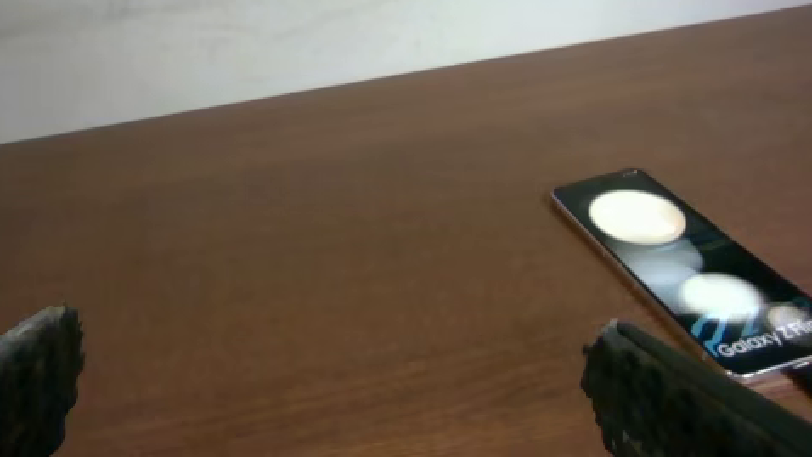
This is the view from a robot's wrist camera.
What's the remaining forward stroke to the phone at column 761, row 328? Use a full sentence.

Along where the gripper points, the separation between its tips and the phone is 13.6cm.

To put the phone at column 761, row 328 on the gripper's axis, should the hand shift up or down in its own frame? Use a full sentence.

To aim directly at the phone at column 761, row 328, the end effector must shift, in its own frame, down.

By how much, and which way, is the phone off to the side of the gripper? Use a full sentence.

Laterally, the phone lies away from the gripper tips by 20.9cm right.

